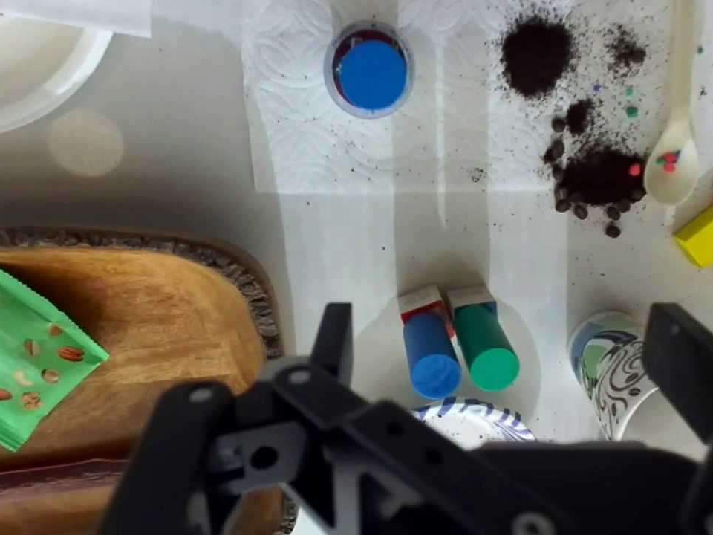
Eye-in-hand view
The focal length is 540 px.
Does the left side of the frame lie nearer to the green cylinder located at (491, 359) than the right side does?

No

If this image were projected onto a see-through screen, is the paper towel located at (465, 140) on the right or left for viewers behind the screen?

Left

